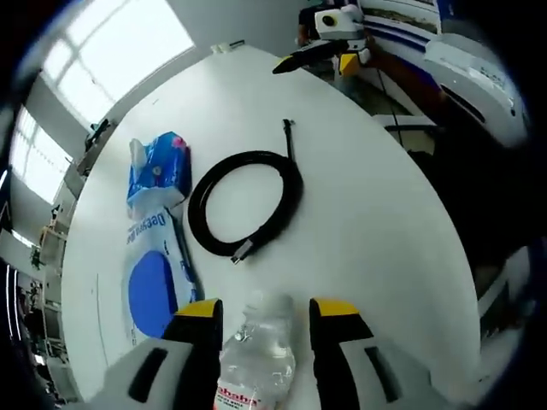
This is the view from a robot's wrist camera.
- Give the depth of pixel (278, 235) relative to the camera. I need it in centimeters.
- 17.3 centimeters
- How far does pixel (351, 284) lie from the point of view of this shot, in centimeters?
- 13.5 centimeters
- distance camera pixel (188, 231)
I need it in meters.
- 0.205 meters
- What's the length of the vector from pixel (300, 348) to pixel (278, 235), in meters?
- 0.108 meters
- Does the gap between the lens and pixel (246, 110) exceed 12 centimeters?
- Yes
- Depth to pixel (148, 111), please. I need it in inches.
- 24.1 inches
